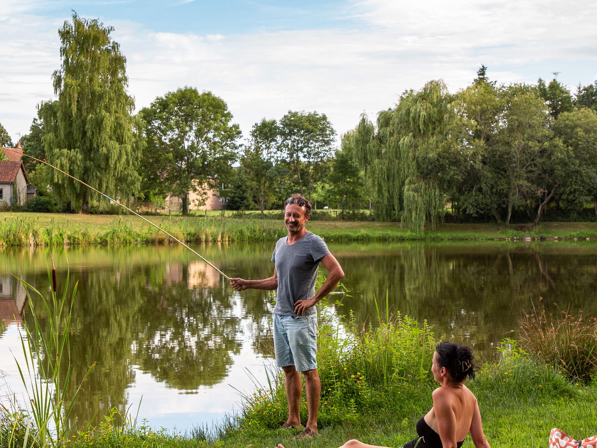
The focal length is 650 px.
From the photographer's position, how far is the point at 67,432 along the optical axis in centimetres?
501

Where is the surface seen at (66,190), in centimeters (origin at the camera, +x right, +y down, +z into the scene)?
(-1373, -197, 3820)

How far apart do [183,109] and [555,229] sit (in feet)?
96.7

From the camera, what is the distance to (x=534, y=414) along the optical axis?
5573mm

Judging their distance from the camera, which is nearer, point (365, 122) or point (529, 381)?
point (529, 381)

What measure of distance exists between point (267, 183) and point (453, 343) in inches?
2283

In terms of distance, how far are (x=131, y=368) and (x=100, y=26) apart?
3534cm

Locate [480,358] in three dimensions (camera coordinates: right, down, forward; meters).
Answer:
(2.52, 1.86, 8.93)

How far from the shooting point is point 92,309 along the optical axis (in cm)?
1358

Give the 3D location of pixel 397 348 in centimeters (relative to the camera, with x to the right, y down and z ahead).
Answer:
(105, 132, 679)

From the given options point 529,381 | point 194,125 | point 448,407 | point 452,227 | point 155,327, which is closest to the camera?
point 448,407

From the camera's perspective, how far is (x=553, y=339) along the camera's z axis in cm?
787

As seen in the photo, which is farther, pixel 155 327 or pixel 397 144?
pixel 397 144

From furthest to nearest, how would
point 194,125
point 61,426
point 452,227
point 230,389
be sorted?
point 194,125, point 452,227, point 230,389, point 61,426

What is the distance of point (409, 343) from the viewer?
22.7ft

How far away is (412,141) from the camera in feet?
122

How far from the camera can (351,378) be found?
20.5 feet

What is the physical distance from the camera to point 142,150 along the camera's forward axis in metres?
41.7

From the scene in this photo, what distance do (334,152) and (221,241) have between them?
2897 cm

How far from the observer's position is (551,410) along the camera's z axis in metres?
5.67

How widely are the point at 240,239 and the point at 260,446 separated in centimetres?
3095

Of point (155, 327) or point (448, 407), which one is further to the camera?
point (155, 327)

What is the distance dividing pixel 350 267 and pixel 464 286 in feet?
19.4
